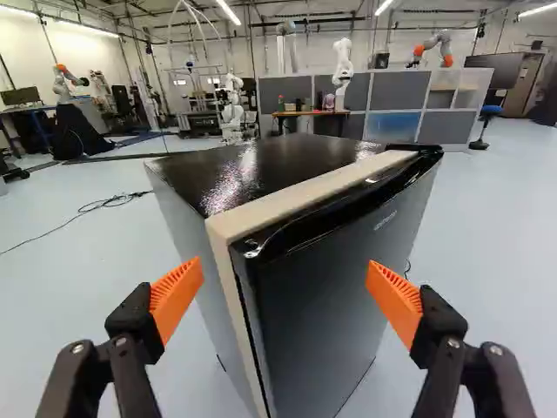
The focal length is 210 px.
Q1. The floor at column 62, row 293 from the surface at column 65, row 270, distance? Report lengths in m.
A1. 0.24

Q2. Nearer to camera: the floor at column 62, row 293, or the surface at column 424, row 36?
A2. floor at column 62, row 293

Q3. From the viewpoint of this shot, is the surface at column 470, row 59 under 12 m away? (Y/N)
A3. Y

Q4. Please verify whether the lens is less than 0.39 m from the door at column 327, row 301. (Y/N)
A4. Y

Q5. I'd like to know which is nearer the camera: the surface at column 317, row 13 or the surface at column 485, row 165.
A5. surface at column 485, row 165

Q6. Which of these two is further from the camera: the surface at column 65, row 270, the surface at column 438, row 135?
A6. surface at column 438, row 135

Q7. Is the gap between the camera and the surface at column 60, row 198 smaller than 4.5 m? (Y/N)
A7. Y

Q8. Estimate the true distance between the surface at column 424, row 36 and the surface at column 485, row 165. Report lengths in m.
A8. 6.82

